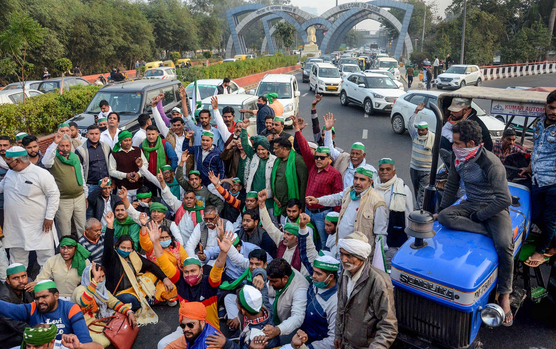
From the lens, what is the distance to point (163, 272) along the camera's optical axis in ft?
17.9

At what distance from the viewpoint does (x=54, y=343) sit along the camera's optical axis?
155 inches

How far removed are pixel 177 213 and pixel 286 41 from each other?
57.8 metres

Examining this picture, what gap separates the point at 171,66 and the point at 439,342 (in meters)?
33.3

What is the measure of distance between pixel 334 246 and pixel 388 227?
2.30ft

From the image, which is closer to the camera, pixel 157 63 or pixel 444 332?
pixel 444 332

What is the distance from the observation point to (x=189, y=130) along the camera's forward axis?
793 centimetres

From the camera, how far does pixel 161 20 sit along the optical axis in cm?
4922

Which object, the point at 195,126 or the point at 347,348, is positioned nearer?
the point at 347,348

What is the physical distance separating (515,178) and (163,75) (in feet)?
85.2

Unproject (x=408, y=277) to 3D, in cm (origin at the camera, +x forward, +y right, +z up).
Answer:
(383, 116, -92)

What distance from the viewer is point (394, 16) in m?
63.9

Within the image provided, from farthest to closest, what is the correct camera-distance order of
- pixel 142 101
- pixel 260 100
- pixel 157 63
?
pixel 157 63 → pixel 142 101 → pixel 260 100

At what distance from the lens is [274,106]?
10.5 m

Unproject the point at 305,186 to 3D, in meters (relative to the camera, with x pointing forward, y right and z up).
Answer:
(6.43, 0.41, -0.18)

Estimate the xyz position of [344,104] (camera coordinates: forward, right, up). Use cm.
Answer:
(2061, 315, 334)

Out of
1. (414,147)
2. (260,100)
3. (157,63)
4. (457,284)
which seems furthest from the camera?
(157,63)

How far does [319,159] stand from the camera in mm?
5910

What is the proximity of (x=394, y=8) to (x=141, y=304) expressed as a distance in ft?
222

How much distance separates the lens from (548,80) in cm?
3325

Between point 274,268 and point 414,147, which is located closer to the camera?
point 274,268

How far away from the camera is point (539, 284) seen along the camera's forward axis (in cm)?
496

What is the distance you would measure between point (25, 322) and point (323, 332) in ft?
9.84
